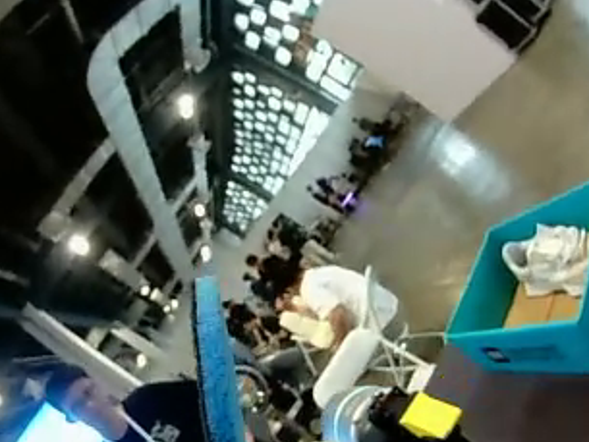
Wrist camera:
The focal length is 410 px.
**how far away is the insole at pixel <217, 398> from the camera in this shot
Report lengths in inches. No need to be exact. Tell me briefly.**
In this image, the depth of the insole at pixel <217, 398> is roughly 4 inches.

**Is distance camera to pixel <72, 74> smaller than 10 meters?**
yes

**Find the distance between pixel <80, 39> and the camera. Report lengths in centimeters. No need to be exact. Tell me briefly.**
Measured from the camera, pixel <80, 39> is 474 centimeters away.

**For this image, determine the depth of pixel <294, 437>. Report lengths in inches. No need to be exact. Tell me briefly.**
From where the picture was taken, pixel <294, 437> is about 99 inches away.

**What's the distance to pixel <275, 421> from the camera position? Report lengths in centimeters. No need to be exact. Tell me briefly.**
The camera sees pixel <275, 421> at a depth of 268 centimeters.

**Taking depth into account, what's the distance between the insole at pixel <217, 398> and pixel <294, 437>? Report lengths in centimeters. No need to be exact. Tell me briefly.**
From the insole at pixel <217, 398> to pixel <294, 437> it is 282 centimeters.

